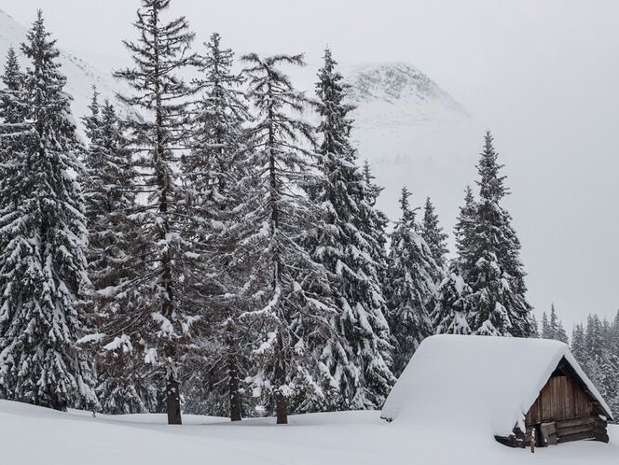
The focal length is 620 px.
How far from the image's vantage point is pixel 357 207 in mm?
29256

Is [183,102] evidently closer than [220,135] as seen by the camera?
Yes

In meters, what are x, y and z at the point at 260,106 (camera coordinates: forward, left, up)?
(22.87, 1.79, 4.58)

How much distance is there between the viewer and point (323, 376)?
23.0m

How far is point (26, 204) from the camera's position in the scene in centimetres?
2491

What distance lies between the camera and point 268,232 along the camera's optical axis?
22155 mm

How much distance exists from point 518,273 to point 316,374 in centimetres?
1655

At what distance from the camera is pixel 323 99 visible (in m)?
28.8

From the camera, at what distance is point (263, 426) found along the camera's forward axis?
21307mm

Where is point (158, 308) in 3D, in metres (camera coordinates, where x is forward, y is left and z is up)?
(21.75, 5.32, -2.67)

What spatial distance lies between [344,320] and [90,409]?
1327 centimetres

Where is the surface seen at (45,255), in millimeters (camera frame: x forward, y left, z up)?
(25147, 10691, -929)

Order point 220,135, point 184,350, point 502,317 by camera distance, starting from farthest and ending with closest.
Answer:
point 502,317, point 220,135, point 184,350

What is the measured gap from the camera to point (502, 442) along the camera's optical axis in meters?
20.3

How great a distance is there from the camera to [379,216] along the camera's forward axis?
35746 mm

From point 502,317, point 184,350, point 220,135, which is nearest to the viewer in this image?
point 184,350

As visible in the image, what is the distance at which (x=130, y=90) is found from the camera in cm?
2322

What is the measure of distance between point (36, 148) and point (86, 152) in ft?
19.4

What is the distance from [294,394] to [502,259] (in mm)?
17296

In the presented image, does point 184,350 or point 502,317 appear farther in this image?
point 502,317

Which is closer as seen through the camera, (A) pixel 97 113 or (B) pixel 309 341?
(B) pixel 309 341

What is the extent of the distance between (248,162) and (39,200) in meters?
9.10

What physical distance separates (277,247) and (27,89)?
43.7 feet
